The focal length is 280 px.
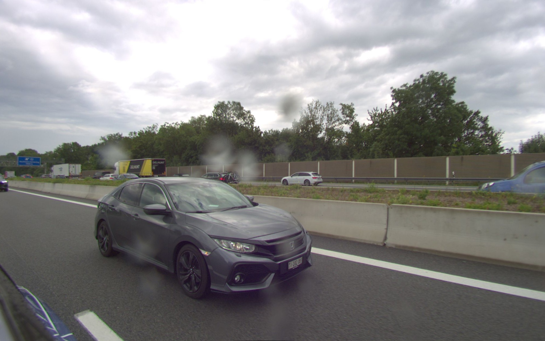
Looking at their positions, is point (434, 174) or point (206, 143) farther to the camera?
point (206, 143)

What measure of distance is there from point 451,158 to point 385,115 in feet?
49.9

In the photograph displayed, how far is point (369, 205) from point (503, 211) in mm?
2163

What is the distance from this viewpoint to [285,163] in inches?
1656

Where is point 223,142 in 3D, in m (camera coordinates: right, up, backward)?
(-8.97, 5.25, -56.85)

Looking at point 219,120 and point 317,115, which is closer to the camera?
point 317,115

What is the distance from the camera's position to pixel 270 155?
4889 cm

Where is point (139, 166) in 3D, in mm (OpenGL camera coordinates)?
(-23446, 502, -51438)

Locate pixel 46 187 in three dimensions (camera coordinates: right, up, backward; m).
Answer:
(-19.34, -1.57, -24.69)

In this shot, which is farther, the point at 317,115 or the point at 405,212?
the point at 317,115

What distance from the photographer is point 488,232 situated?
15.2ft

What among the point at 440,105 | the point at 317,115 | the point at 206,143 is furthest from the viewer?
the point at 206,143

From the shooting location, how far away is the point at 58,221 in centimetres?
925

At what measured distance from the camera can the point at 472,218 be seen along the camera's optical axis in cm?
480

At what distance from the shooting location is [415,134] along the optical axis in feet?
105

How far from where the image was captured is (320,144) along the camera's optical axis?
149 ft

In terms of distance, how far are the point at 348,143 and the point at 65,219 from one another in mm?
44810

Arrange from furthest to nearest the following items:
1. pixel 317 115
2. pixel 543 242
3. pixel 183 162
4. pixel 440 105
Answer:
pixel 183 162
pixel 317 115
pixel 440 105
pixel 543 242

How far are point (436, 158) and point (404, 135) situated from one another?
4936mm

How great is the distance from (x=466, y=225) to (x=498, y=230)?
0.43 m

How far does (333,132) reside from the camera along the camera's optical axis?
47802 mm

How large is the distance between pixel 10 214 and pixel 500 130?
45660 mm

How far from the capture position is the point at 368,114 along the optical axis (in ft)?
137
